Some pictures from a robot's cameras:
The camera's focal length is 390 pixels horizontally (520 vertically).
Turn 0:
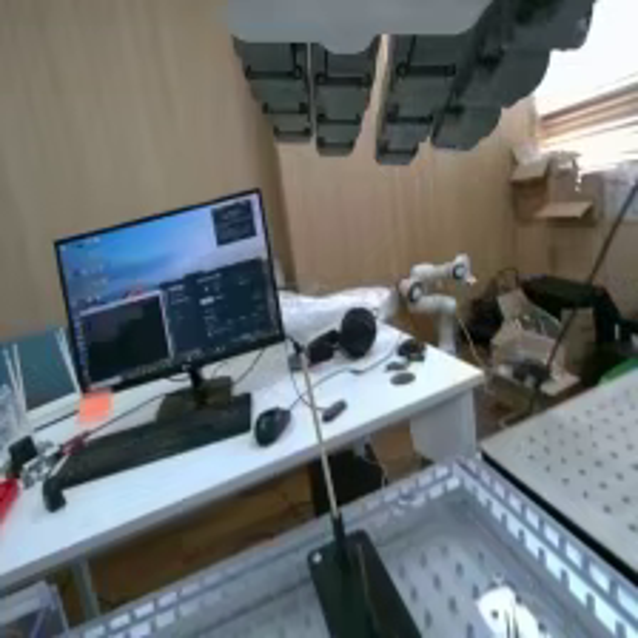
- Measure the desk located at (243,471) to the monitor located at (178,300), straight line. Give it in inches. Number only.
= 17.6
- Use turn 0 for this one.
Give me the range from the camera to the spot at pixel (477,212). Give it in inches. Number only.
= 117.2
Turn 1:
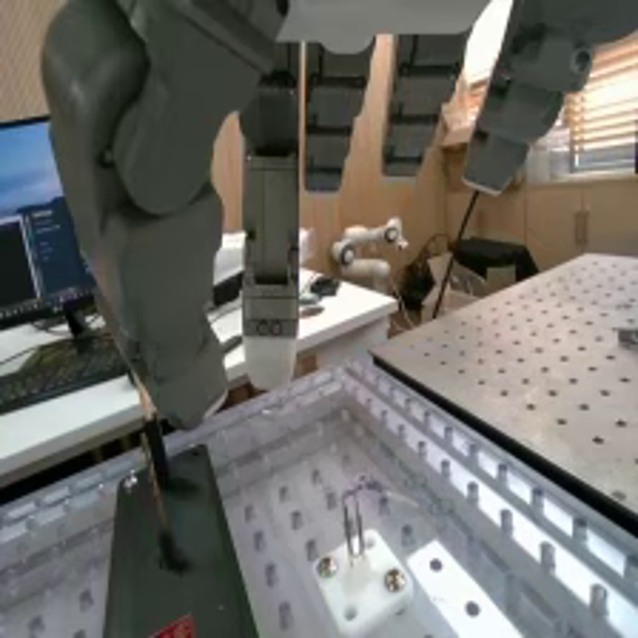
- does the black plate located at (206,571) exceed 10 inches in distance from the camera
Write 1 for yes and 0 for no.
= 0
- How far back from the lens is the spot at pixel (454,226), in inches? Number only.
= 122.3
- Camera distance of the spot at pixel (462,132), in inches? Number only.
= 114.4
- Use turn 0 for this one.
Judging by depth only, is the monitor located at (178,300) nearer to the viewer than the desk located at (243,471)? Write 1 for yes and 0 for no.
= 0
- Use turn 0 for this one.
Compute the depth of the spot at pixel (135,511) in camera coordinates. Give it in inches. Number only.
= 27.0
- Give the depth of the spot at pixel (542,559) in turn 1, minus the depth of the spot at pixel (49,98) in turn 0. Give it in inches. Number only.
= -77.8
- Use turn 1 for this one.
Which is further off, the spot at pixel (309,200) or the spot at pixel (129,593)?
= spot at pixel (309,200)
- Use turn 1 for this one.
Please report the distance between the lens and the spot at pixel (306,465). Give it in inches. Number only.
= 11.1
